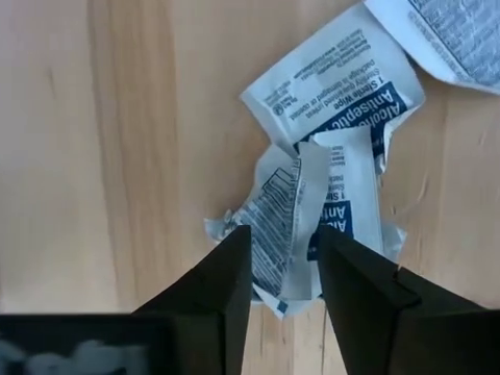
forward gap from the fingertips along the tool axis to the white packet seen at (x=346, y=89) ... 1 cm.
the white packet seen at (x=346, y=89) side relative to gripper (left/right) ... Right.
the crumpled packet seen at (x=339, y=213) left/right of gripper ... Right.
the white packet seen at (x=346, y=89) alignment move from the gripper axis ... 2 cm to the right and 5 cm up.
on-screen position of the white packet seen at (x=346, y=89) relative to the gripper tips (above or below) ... Above.
